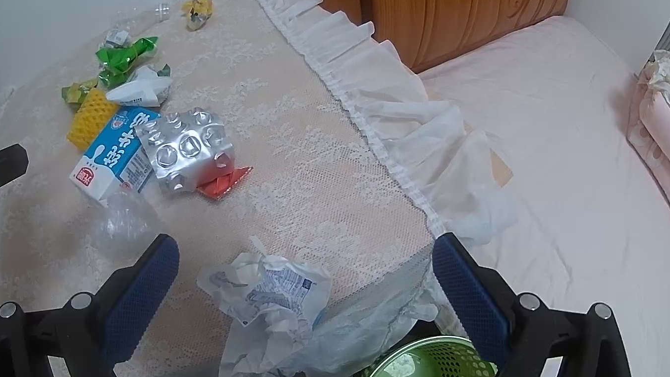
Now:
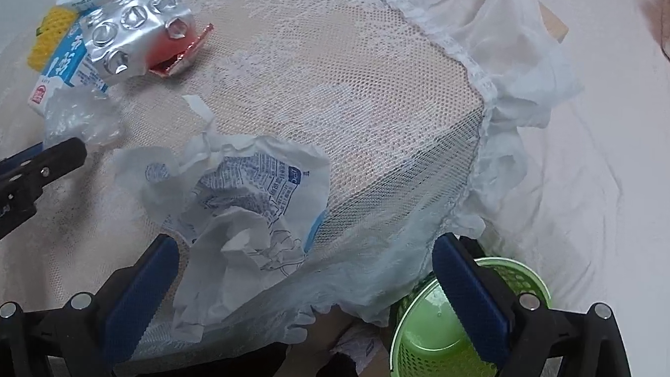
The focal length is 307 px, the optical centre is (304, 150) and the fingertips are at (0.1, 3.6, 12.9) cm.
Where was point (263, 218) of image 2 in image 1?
[293, 312]
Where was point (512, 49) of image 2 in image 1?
[461, 204]
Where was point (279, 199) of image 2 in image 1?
[296, 298]
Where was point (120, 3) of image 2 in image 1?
[175, 126]
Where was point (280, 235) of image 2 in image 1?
[302, 322]
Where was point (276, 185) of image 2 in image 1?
[294, 289]
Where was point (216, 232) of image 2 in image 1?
[259, 317]
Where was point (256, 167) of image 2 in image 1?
[282, 276]
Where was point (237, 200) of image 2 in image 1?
[274, 299]
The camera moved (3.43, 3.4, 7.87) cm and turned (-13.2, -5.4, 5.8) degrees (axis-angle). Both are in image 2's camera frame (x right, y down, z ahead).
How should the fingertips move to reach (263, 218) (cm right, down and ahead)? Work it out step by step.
Same point in image 1: (293, 312)
Lens distortion: significant, but it mostly cancels in the depth
Without the rotation = (293, 312) rotated by (13.2, 5.4, -5.8) degrees = (333, 229)
Shift in x = 333 - 263 = 70 px
Pixels from centre = 333 - 304 = 29 px
Depth = (focal length * move right - pixels from centre * move ahead) / shift = (307 * 3.43 - 29 * 7.87) / 70 = (1053.01 - 228.23) / 70 = 824.78 / 70 = 11.8 cm
Right of the camera = (x - centre x) * depth / focal length = (263 - 304) * 11.8 / 307 = -1.6 cm
Down from the camera = (y - centre y) * depth / focal length = (218 - 150) * 11.8 / 307 = 2.6 cm
From the fingertips = (right, down, depth) - fingertips = (-1.6, 2.6, 11.8) - (0.1, 3.6, 12.9) = (-1.7, -1.0, -1.1) cm
Between the fingers? maybe
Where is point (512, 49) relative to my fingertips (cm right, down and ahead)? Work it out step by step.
Same point in image 1: (461, 204)
Lens distortion: too large to triangulate
Estimated depth ≈ 13.5 cm
Right of the camera ≈ 11.5 cm
Down from the camera ≈ -5.6 cm
From the fingertips = (right, down, depth) - fingertips = (11.5, -5.6, 13.5) - (0.1, 3.6, 12.9) = (11.4, -9.2, 0.6) cm
Between the fingers? no
